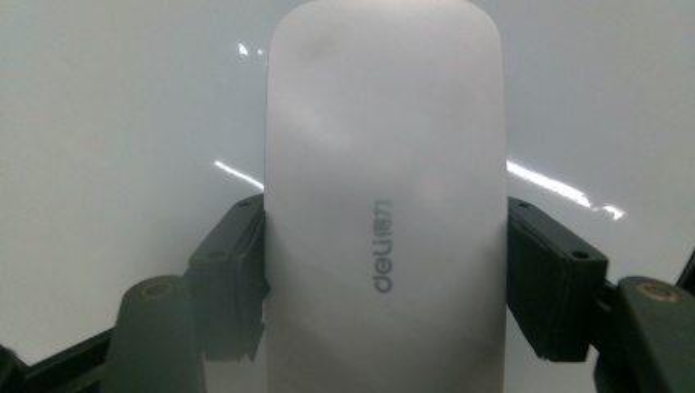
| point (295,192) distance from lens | 8.6 centimeters |
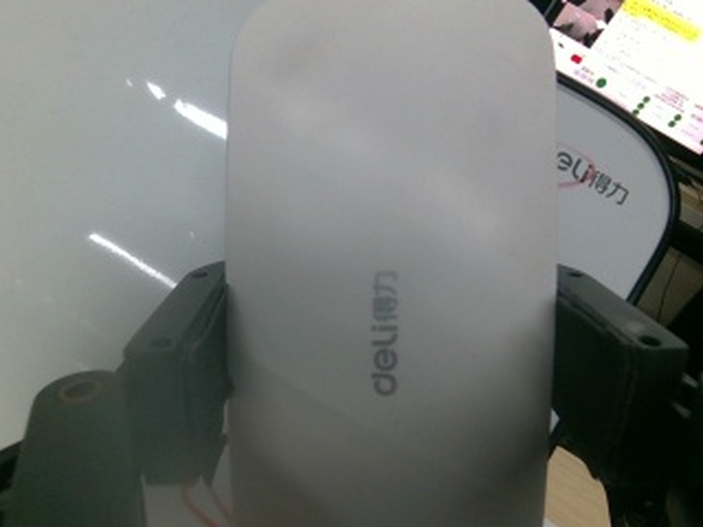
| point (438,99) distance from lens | 8.5 centimeters |
